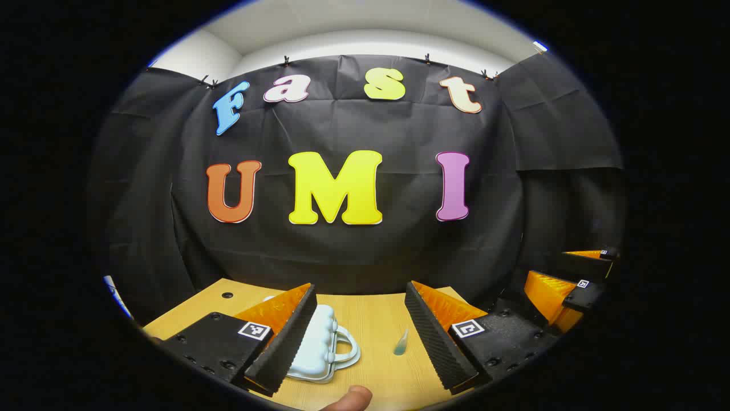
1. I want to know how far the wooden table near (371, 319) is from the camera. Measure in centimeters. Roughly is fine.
48 cm, roughly.
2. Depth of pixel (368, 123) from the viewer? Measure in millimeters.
Pixel (368, 123) sits about 602 mm away.
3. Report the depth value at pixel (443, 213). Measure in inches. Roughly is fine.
Around 24 in.
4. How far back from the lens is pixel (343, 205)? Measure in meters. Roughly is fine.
I'd estimate 0.60 m.
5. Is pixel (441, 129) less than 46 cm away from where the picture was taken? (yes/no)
No
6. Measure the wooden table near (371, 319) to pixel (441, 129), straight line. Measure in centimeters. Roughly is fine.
I get 83 cm.
